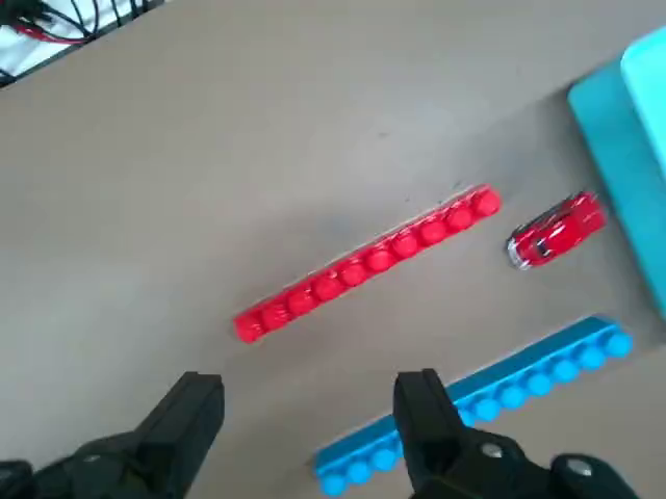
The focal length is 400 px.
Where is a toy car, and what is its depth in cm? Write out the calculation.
Pixel: (557, 230)
Edge pixels: (544, 213), (568, 251)
Size in the image = √((568 - 544)² + (251 - 213)²) = 45 px
Real size ≈ 5.0 cm
Distance = focal length × real size / size in the image = 400 × 5.0 / 45 = 44.4 cm
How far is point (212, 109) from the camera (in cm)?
44.0
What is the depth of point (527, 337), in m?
0.48
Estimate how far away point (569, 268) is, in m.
0.47
